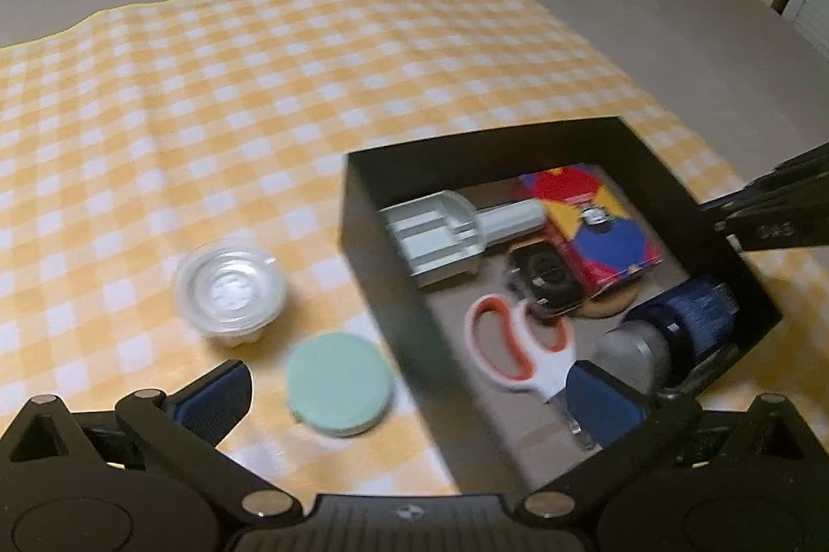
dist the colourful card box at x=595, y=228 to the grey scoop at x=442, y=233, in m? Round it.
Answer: I get 0.10 metres.
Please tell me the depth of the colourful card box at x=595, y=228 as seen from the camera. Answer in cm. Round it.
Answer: Estimated at 28 centimetres.
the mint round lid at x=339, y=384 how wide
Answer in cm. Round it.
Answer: Probably around 5 centimetres.
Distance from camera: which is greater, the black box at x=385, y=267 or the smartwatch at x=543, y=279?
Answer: The smartwatch is more distant.
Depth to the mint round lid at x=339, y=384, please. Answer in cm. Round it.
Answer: About 22 centimetres from the camera.
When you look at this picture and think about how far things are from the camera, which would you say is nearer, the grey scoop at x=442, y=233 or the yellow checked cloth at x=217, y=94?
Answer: Pretty sure it's the grey scoop.
